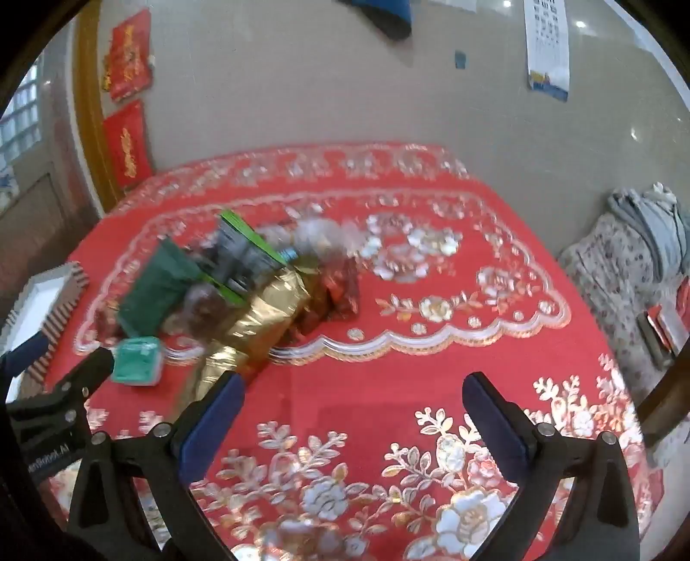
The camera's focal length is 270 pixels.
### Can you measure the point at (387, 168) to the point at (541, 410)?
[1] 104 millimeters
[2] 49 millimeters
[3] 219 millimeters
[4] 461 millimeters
4

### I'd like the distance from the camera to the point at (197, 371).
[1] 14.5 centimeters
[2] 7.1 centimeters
1

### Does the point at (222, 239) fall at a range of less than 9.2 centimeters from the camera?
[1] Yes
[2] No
2

